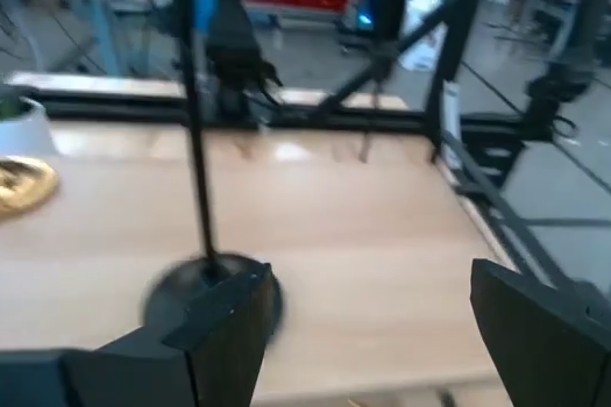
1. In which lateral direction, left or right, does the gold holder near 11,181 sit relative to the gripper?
Left for the gold holder near 11,181.
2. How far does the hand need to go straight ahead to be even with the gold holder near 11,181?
Something like 129 millimetres.
